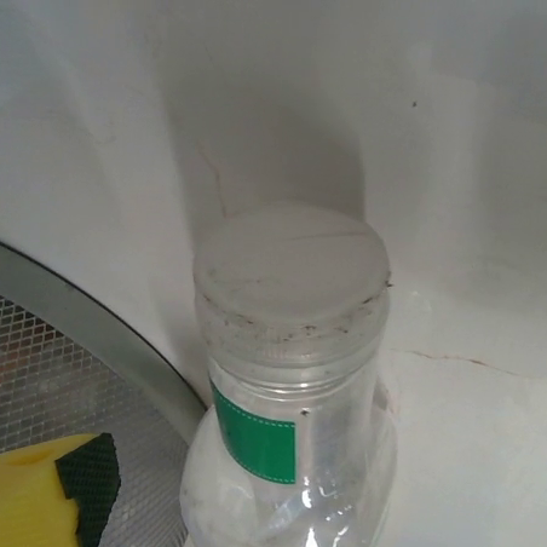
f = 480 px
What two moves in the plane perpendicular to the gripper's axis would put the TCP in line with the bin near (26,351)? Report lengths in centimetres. Go 11.2 centimetres to the left and 2.2 centimetres down.
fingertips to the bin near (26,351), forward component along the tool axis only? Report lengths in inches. That'd be 2.7 inches.
